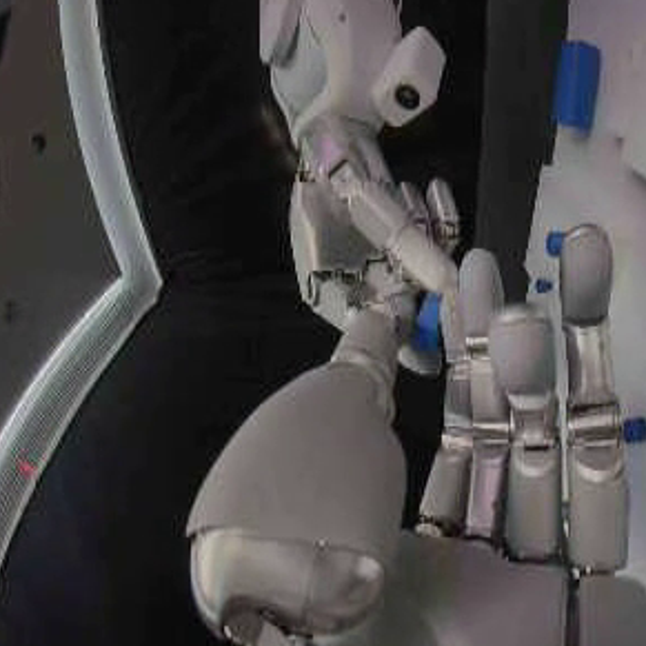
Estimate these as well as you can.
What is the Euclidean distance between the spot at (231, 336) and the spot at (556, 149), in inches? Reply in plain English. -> A straight line from the spot at (231, 336) to the spot at (556, 149) would be 42.5 inches long.
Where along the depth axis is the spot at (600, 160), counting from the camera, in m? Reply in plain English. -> From the viewpoint of this photo, the spot at (600, 160) is 0.160 metres away.
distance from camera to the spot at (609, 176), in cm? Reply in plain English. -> The spot at (609, 176) has a depth from the camera of 15.1 centimetres.
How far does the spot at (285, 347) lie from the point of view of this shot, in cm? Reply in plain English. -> In camera coordinates, the spot at (285, 347) has a depth of 106.3 centimetres.
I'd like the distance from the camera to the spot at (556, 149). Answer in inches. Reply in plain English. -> In camera coordinates, the spot at (556, 149) has a depth of 9.3 inches.
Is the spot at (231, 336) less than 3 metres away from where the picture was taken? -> yes
